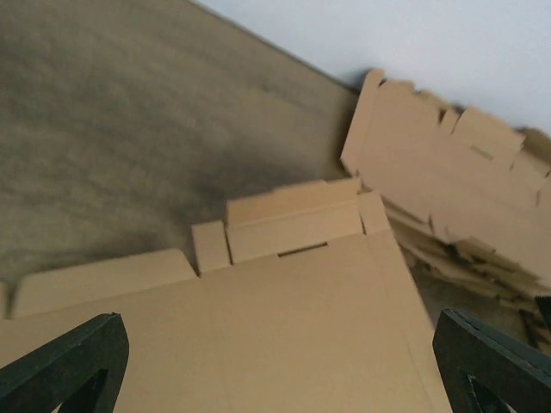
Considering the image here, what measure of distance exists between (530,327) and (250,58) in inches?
23.93

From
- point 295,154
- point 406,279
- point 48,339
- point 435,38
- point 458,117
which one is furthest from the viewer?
point 458,117

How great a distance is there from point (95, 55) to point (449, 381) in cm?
41.2

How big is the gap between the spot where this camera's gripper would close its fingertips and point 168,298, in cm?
19.6

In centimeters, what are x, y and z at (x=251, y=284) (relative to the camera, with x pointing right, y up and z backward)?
(-2.3, -6.4, -28.7)

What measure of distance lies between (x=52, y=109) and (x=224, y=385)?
0.284 metres

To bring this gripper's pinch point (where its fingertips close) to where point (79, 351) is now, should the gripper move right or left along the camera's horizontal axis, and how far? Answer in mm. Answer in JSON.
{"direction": "left", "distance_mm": 45}

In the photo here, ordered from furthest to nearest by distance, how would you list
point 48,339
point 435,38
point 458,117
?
point 458,117 > point 435,38 > point 48,339

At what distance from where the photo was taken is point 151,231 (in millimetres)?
305

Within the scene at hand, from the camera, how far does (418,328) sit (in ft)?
0.973

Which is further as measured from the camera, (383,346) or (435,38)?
(435,38)

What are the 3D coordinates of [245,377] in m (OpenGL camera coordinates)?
(-0.025, -0.128, -0.255)

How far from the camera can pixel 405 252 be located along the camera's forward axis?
1.497 ft

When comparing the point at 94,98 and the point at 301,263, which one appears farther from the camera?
the point at 94,98

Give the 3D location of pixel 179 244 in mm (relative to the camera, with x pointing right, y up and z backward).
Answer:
(-92, -33, -313)

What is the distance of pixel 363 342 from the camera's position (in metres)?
0.283

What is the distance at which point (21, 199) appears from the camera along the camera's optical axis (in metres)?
0.264

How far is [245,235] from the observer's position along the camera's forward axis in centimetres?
29.5

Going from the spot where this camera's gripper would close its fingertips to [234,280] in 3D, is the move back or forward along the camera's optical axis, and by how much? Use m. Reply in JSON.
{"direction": "forward", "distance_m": 0.190}

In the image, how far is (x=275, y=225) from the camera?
11.96 inches

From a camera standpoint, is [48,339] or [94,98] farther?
[94,98]

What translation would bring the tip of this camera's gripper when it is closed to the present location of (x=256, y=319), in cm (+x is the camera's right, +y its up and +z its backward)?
(-1.9, -5.5, -18.1)

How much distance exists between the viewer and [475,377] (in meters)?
0.078

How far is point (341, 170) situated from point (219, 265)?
0.251m

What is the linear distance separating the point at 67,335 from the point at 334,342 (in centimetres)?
23.7

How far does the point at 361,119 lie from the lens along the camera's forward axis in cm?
50.5

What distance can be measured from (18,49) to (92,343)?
0.357 meters
